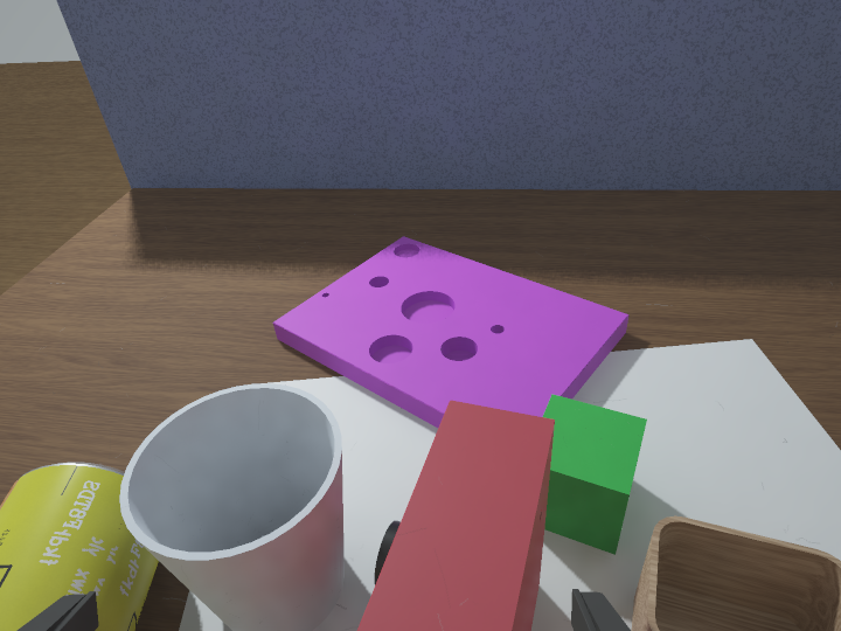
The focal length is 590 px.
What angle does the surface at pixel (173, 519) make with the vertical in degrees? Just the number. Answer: 8
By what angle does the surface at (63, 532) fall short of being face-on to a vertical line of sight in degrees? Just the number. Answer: 24
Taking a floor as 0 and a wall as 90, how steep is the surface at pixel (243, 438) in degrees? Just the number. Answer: 82
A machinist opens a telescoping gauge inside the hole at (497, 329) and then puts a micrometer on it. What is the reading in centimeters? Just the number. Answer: 1
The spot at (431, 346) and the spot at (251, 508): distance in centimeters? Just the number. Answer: 16
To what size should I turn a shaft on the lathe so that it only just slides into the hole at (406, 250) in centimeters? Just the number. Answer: 2
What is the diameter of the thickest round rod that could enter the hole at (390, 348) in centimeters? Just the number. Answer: 3
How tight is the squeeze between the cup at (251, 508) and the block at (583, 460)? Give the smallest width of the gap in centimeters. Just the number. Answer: 9
